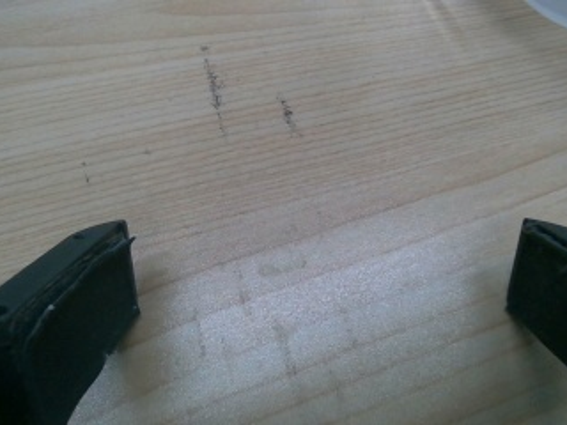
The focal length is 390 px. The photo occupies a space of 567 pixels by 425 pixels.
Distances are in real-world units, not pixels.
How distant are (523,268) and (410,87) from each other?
0.240 ft

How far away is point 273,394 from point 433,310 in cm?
4.4

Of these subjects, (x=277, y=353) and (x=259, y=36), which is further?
(x=259, y=36)

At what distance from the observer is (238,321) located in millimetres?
96

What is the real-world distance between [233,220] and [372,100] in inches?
2.45

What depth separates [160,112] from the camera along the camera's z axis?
4.94 inches

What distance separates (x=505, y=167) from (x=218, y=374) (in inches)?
3.96

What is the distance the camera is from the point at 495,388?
0.291 feet

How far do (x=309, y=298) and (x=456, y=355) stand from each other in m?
0.037

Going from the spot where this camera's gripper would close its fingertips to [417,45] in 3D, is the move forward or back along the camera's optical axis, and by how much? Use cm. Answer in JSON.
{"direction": "forward", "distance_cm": 2.6}

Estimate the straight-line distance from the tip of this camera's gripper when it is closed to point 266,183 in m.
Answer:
0.021

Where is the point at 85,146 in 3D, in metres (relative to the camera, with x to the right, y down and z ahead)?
(-0.062, -0.021, 0.120)

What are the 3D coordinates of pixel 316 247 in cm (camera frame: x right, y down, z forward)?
(0.9, 0.9, 10.5)

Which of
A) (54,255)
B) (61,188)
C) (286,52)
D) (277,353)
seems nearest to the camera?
(54,255)

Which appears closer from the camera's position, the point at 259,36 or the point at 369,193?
the point at 369,193

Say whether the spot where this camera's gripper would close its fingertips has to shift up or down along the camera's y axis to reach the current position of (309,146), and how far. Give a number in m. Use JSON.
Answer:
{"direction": "up", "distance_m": 0.028}

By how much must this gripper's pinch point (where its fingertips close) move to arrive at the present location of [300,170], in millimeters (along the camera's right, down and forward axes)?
(-4, -20, 2)

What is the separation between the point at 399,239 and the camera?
10.5cm

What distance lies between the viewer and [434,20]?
145mm

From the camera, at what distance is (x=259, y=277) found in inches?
3.97

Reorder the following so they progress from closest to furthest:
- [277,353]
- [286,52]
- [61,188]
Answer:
[277,353]
[61,188]
[286,52]

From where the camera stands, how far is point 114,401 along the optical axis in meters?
0.088

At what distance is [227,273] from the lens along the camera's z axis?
0.101 m

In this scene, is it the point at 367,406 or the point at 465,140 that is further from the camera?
the point at 465,140

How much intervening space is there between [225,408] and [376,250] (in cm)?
5.4

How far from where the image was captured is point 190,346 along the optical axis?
9.3 cm

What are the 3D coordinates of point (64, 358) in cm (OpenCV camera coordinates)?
(-3.5, 2.4, 6.2)
